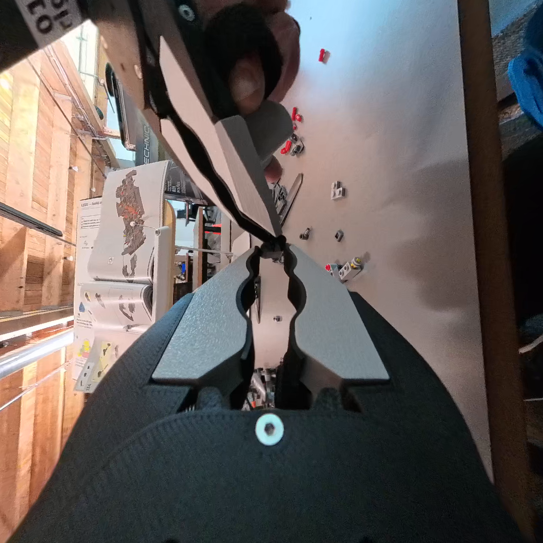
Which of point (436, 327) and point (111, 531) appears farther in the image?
point (436, 327)

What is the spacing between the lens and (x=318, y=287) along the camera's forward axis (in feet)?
0.319

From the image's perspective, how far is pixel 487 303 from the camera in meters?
0.112

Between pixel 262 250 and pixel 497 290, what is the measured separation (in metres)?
0.122

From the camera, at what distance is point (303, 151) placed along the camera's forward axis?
0.281 m

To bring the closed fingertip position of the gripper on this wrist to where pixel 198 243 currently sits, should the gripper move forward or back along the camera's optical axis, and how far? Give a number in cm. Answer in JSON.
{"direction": "forward", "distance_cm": 173.6}

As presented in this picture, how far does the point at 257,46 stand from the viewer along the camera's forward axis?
0.103 m

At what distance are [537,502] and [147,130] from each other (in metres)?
0.872

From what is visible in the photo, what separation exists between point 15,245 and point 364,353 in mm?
5351

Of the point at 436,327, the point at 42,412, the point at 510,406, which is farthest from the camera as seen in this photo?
the point at 42,412

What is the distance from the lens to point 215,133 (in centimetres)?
10.8

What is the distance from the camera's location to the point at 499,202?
114 mm

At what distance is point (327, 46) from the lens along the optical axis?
0.785ft

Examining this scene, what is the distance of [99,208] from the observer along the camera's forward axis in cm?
52.8

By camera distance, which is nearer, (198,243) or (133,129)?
(133,129)

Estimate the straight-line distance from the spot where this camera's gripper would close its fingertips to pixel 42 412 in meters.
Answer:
6.872

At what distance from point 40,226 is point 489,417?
5.346 metres

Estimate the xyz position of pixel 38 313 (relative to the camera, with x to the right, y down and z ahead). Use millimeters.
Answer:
(-3730, 672, 3644)

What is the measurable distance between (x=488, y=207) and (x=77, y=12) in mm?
241

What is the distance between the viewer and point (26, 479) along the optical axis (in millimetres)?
4106

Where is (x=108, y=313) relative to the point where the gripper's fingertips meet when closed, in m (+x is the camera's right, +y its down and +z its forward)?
(-0.340, 0.102, 0.323)

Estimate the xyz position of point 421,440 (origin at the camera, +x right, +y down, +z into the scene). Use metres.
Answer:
(0.033, 0.038, 0.051)

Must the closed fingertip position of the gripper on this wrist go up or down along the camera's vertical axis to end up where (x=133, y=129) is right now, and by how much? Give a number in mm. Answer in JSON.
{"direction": "up", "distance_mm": 540}

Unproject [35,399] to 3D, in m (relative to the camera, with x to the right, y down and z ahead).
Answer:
(-4.603, 2.493, 4.438)

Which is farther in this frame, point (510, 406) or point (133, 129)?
point (133, 129)

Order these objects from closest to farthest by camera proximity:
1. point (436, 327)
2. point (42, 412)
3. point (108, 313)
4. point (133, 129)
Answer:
point (436, 327), point (108, 313), point (133, 129), point (42, 412)

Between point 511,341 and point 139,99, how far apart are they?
0.242m
